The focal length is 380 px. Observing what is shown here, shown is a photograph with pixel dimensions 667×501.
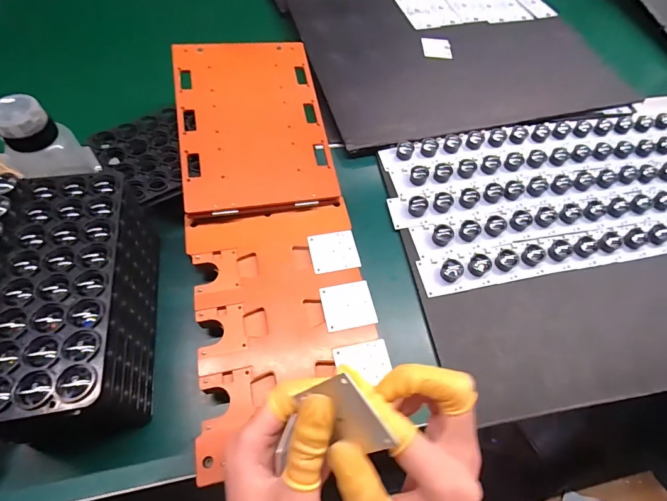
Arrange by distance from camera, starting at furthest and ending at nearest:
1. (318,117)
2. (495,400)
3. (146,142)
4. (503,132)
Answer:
(503,132)
(318,117)
(146,142)
(495,400)

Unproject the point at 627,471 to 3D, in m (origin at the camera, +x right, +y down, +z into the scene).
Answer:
(0.641, 0.480, 0.821)

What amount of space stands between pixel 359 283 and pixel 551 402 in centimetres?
21.3

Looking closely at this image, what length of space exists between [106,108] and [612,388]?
91.1 centimetres

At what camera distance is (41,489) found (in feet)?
0.999

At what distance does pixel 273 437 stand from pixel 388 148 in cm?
38.5

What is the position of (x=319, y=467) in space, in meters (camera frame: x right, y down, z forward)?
(-0.007, 0.115, 0.199)

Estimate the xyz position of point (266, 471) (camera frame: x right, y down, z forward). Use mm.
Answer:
(-37, 123, 210)

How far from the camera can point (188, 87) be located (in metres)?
0.435

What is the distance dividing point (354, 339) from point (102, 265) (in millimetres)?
214

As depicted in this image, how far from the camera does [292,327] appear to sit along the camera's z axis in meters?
0.345

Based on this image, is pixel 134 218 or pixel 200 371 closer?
pixel 200 371

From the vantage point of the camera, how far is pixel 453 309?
1.304 feet

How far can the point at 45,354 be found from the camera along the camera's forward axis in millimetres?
252

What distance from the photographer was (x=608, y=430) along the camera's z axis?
33.41 inches

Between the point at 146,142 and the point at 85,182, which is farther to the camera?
the point at 146,142

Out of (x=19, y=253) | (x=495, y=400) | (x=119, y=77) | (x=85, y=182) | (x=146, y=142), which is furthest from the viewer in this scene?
(x=119, y=77)

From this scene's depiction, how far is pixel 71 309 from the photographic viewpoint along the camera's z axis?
0.268 meters

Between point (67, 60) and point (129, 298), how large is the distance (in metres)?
0.643

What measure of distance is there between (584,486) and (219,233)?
93.1cm

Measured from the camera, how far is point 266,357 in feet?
1.083

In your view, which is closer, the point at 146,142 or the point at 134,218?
the point at 134,218

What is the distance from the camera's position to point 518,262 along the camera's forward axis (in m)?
0.417
